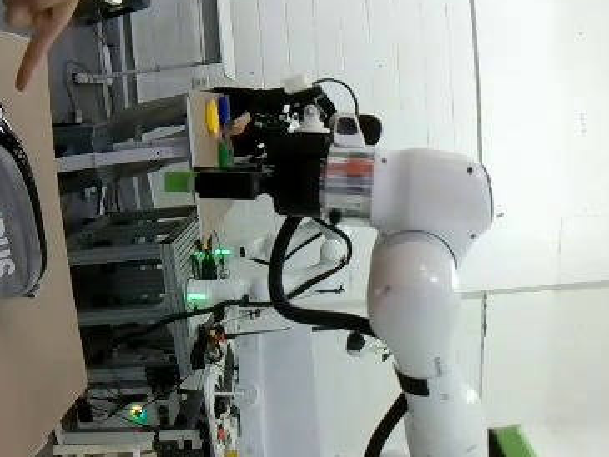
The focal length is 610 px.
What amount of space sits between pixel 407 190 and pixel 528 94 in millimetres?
3534

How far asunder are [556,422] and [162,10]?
4008 mm

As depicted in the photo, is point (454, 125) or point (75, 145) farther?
point (454, 125)

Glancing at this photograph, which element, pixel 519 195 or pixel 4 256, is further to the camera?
pixel 519 195

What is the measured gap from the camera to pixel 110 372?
2402 mm

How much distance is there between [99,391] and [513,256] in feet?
9.206

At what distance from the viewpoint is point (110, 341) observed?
2.527m

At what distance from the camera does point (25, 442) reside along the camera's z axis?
72.8 centimetres

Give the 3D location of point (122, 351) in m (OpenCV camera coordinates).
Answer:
(-0.797, 0.525, 2.523)

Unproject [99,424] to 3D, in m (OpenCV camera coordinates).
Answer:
(-0.873, 0.817, 2.366)

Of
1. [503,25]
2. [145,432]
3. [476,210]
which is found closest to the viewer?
[476,210]

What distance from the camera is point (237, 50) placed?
376.5 centimetres

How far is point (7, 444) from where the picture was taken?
0.681 metres

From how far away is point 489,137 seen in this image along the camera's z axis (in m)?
3.806

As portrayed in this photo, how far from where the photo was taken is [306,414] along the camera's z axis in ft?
8.776

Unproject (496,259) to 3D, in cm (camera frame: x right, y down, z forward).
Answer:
(129.7, 19.1, 395.2)

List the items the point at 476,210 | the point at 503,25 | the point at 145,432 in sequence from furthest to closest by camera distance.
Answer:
the point at 503,25, the point at 145,432, the point at 476,210

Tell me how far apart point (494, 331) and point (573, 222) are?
3.056 feet

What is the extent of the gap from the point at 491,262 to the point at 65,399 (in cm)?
349.8

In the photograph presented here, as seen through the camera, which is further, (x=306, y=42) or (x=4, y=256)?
(x=306, y=42)

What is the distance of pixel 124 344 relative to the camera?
2528 millimetres

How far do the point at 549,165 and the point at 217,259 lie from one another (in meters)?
2.343

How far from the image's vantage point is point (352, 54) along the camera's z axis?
375.2 cm
